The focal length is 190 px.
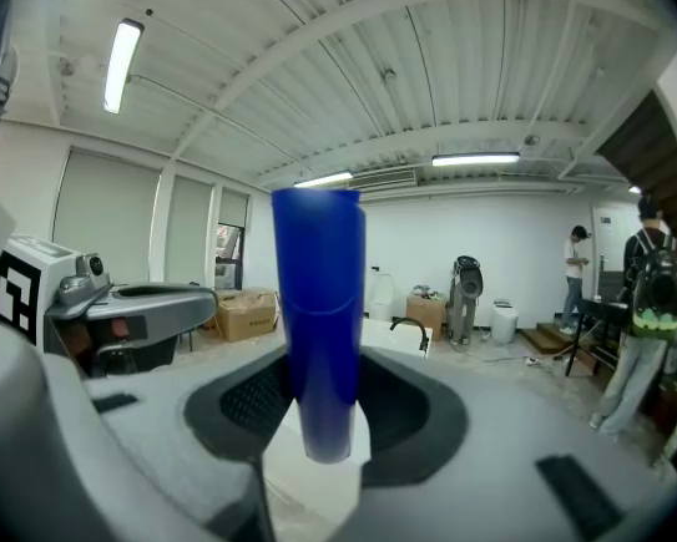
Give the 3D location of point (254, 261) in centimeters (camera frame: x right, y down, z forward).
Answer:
(-175.5, -19.3, 373.3)

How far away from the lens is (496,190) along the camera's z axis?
245.7cm

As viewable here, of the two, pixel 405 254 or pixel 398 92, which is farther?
pixel 405 254

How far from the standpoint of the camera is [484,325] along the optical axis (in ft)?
8.996

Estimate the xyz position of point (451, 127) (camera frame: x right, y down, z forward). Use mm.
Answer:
(1330, -1625, 1615)

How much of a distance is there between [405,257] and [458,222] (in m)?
1.152

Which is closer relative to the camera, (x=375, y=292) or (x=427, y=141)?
(x=427, y=141)

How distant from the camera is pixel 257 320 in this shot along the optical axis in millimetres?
2428

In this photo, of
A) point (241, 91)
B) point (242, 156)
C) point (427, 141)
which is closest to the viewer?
point (241, 91)

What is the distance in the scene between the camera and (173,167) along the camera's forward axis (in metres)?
2.046

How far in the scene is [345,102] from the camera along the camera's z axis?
1.509m

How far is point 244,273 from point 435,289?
12.023 ft

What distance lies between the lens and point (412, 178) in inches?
105.18

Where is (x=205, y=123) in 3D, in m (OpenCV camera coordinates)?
(-1.443, -1.558, 1.394)

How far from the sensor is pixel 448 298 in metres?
3.057

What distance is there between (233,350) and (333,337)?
2430mm

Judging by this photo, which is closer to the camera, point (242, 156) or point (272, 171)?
point (242, 156)

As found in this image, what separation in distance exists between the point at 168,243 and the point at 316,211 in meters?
3.458

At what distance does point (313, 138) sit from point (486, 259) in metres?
3.346

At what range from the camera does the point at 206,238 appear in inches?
111.76

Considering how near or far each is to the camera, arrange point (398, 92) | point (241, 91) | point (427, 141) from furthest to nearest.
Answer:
point (427, 141) > point (398, 92) > point (241, 91)

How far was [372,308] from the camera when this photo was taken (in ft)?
10.428

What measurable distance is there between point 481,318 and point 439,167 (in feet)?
8.774
